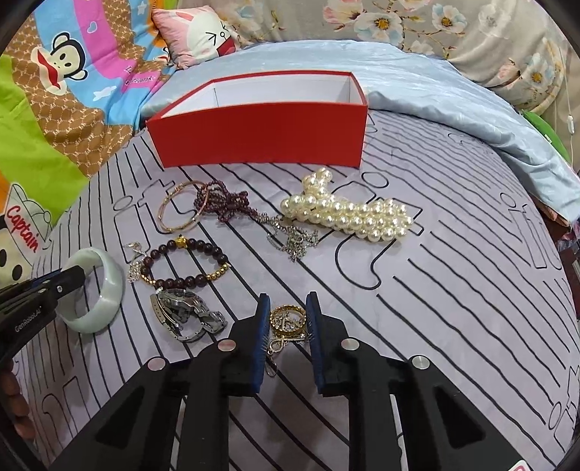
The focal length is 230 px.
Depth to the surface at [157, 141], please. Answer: Somewhere near 21.7cm.
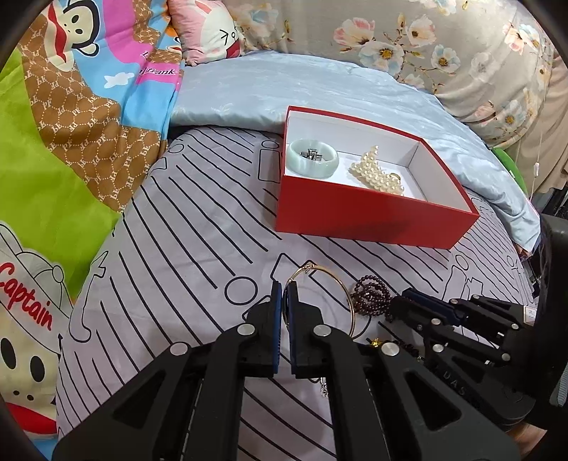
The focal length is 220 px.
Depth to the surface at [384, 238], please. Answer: Somewhere near 20.9cm.
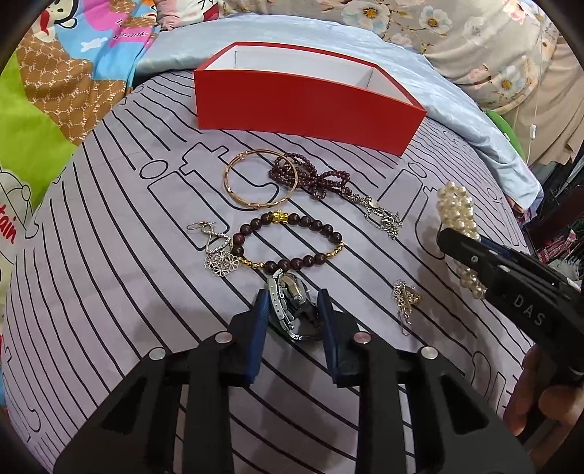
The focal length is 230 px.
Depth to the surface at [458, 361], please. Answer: Somewhere near 11.8cm.
